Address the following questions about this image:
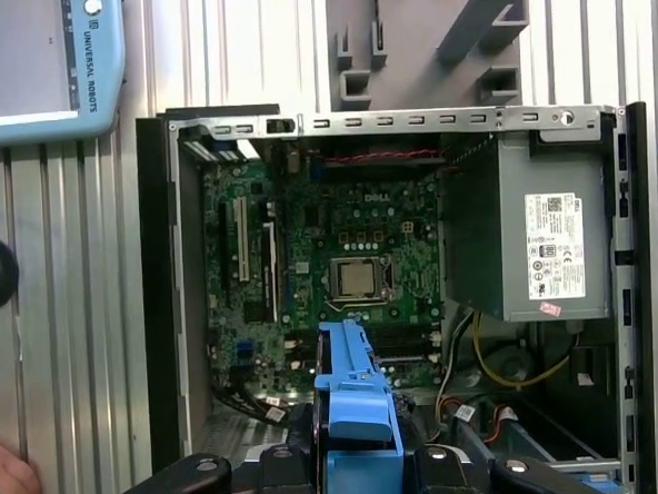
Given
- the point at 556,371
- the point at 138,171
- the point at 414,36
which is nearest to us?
the point at 138,171

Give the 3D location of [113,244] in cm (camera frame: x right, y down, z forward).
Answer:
(-23.3, -0.3, 47.0)

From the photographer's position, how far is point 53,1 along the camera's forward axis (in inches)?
17.30

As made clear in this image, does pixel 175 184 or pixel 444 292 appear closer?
pixel 175 184

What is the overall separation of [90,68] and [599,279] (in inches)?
19.34

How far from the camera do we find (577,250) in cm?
32.4

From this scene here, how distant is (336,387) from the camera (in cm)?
14.2

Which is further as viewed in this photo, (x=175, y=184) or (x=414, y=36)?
(x=414, y=36)

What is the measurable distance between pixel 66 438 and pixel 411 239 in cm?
43.4

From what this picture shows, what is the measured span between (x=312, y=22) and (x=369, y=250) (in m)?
0.254

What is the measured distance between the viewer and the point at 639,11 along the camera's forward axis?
0.484 meters

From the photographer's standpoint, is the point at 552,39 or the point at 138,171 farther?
the point at 552,39

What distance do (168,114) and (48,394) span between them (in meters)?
0.355

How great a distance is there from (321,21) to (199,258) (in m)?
0.285

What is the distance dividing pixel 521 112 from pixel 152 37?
0.386 meters

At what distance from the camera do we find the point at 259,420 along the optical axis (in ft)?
1.330

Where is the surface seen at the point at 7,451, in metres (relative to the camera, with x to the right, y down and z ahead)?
(-0.346, 0.219, 0.462)

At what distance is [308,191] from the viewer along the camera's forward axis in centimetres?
45.9

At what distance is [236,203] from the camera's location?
1.475 ft

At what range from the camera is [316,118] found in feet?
1.000

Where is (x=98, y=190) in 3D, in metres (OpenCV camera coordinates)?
(-0.249, -0.061, 0.470)

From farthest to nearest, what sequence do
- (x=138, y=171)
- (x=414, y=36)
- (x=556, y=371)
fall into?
(x=414, y=36)
(x=556, y=371)
(x=138, y=171)

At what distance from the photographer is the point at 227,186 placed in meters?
0.457
